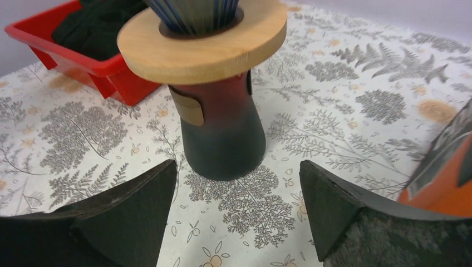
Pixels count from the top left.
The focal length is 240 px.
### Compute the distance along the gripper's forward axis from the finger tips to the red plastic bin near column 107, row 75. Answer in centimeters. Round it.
15cm

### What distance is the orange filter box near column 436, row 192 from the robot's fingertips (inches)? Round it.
5in

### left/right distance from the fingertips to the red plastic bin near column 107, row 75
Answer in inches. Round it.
left: 6in

